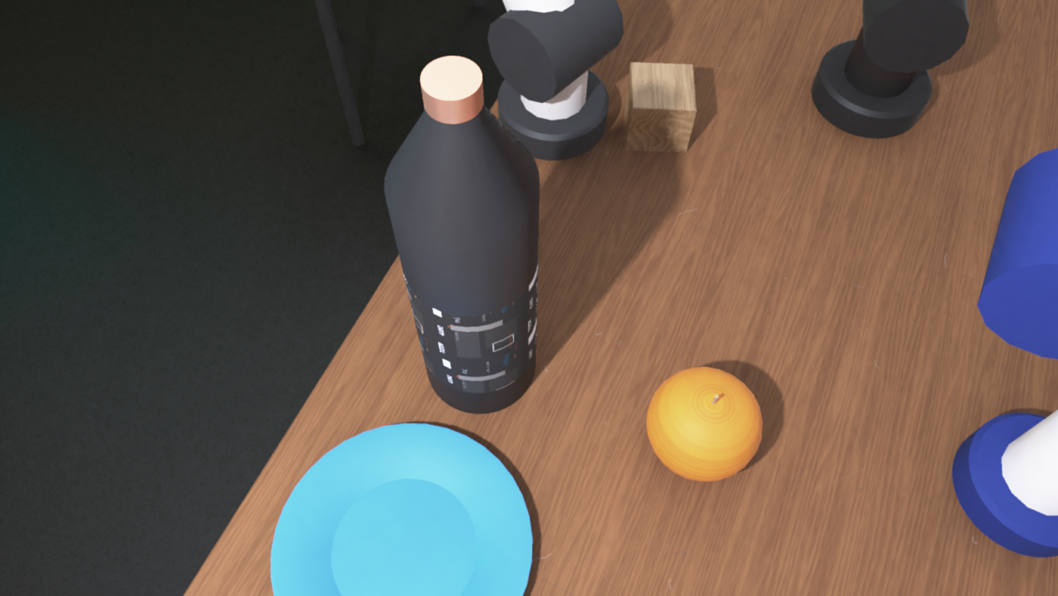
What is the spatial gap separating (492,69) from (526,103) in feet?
4.307

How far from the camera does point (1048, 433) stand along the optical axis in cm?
53.4

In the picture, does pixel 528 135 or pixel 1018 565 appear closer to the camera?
pixel 1018 565

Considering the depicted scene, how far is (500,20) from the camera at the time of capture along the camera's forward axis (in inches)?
26.52

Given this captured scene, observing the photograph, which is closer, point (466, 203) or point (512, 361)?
point (466, 203)

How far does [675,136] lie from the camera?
0.759 metres

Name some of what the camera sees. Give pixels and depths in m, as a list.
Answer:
- cube [660, 107]: 0.731 m

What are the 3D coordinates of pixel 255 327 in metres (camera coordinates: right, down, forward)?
(-0.546, 0.060, 1.638)

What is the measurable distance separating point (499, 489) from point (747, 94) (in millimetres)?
472

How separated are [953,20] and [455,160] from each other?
48.6 cm

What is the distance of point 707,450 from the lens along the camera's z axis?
1.836ft

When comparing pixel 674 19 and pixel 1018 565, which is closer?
pixel 1018 565

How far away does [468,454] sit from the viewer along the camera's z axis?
0.611m

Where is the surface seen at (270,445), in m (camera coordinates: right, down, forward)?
(-0.476, 0.272, 1.511)

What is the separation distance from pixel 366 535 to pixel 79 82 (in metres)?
1.831

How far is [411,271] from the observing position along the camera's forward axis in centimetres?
49.2

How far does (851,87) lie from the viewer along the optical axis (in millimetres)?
775

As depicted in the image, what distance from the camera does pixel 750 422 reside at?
1.861ft
